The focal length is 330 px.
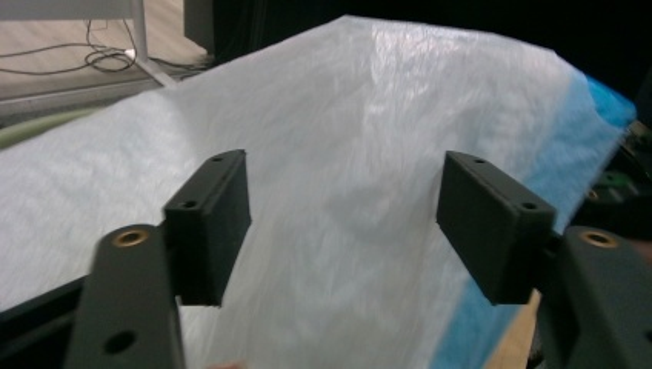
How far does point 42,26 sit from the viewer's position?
1881 millimetres

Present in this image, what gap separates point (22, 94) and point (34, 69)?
0.226m

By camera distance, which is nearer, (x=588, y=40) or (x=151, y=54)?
(x=588, y=40)

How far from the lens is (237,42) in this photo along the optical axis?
5.649ft

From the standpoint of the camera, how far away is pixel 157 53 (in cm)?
201.7

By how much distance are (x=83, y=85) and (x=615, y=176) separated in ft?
6.536

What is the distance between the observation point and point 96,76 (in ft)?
5.473

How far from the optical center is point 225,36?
1737mm

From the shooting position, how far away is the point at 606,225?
159mm

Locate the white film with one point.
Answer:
[346,191]

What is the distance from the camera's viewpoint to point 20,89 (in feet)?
4.757

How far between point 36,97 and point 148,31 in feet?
3.271

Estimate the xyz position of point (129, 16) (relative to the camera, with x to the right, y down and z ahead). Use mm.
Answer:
(-987, -849, 1665)

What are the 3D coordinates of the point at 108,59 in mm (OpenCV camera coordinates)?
(-1191, -688, 1812)

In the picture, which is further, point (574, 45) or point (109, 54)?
point (109, 54)

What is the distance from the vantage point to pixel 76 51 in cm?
178.5

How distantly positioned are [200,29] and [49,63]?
75.2cm

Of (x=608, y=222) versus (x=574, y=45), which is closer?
(x=608, y=222)
